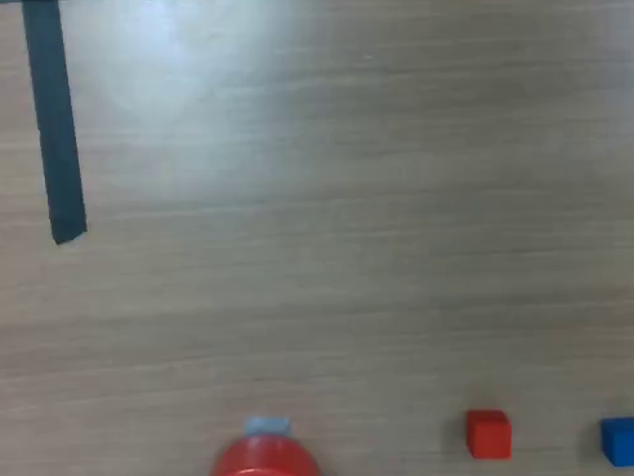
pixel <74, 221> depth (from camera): 53.3 cm
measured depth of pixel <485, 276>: 54.5 cm
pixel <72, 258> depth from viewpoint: 53.7 cm
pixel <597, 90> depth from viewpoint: 52.7 cm
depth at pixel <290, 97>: 52.3 cm
